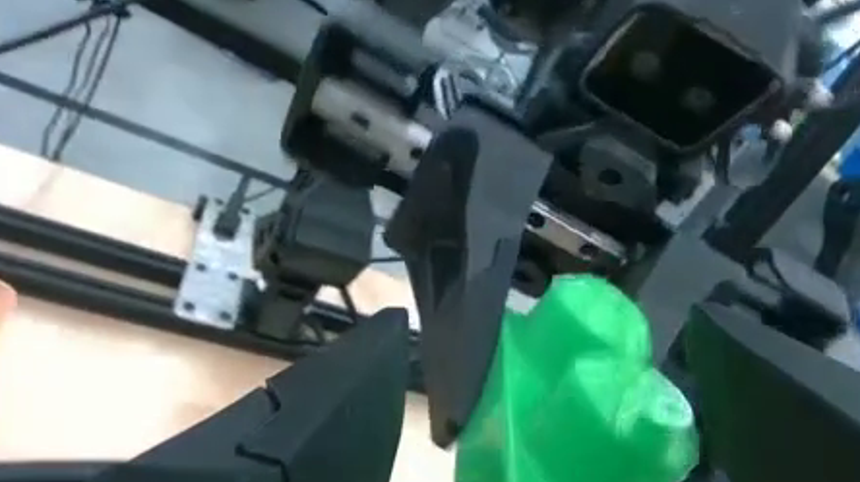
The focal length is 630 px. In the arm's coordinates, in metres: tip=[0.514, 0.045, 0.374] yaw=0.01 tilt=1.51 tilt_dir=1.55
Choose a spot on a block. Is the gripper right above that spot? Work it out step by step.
Block: at (570, 393)
Where the gripper would land: (484, 412)
Error right in the image: about 0.009 m
Error up in the image: about -0.005 m (measured in the arm's xy plane; from this camera angle, the point appears above the landing spot)
Image right, in the arm's axes = (cos(yaw), sin(yaw)) = (cos(0.01), sin(0.01)) = (1.000, 0.010)
Image up, in the arm's axes = (-sin(yaw), cos(yaw)) = (-0.010, 1.000)
Move = error right * image right + error up * image up = 0.009 * (1.000, 0.010) + (-0.005) * (-0.010, 1.000) = (0.009, -0.005) m
Goal = tip + move = (0.514, 0.045) + (0.009, -0.005) = (0.523, 0.040) m
Length of the move = sqrt(0.009^2 + (-0.005)^2) = 0.010 m
Lined up (within 0.02 m)? 0.010 < 0.02, so yes
